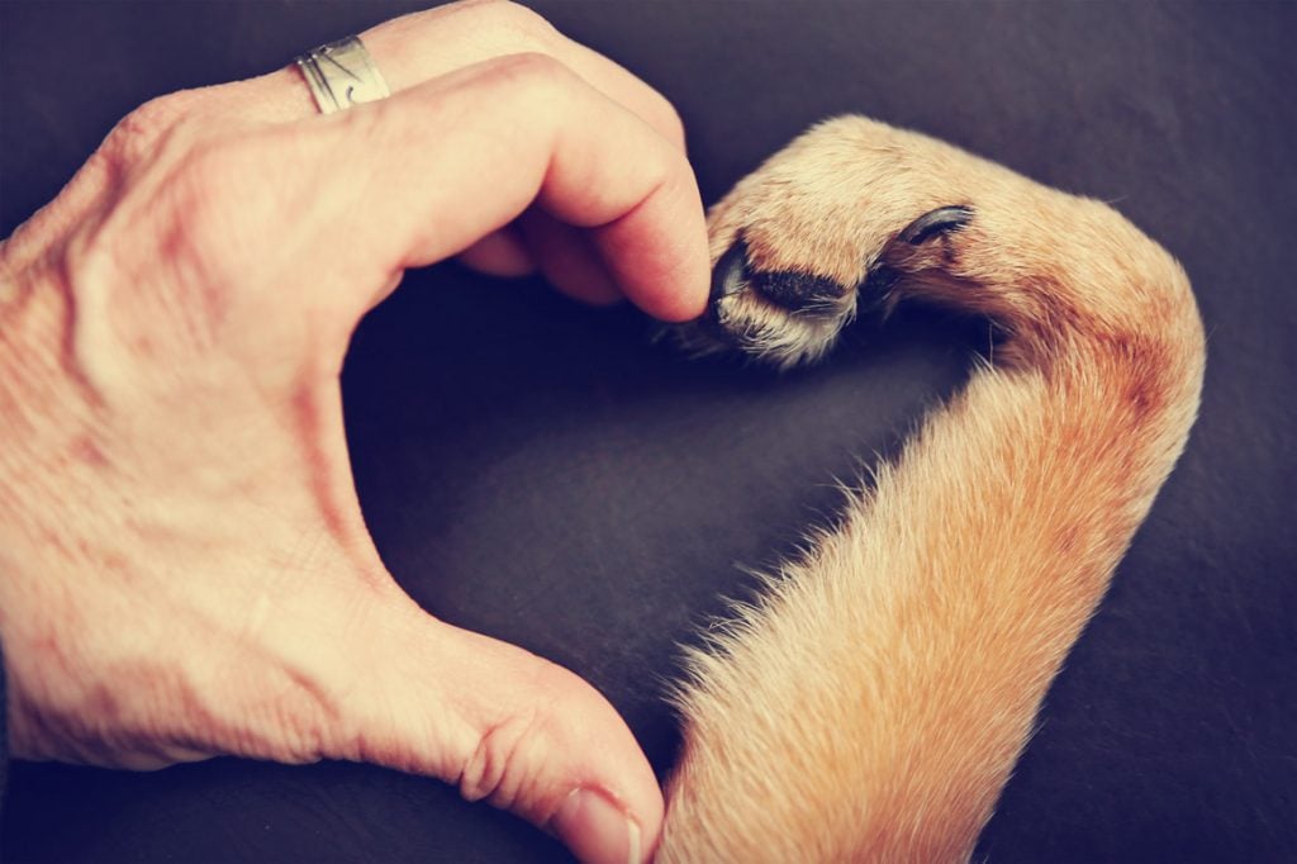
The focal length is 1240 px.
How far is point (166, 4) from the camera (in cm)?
22.6
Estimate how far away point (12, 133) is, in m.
0.22
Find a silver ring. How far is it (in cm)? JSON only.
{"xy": [342, 75], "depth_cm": 19.0}
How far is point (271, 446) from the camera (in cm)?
17.4
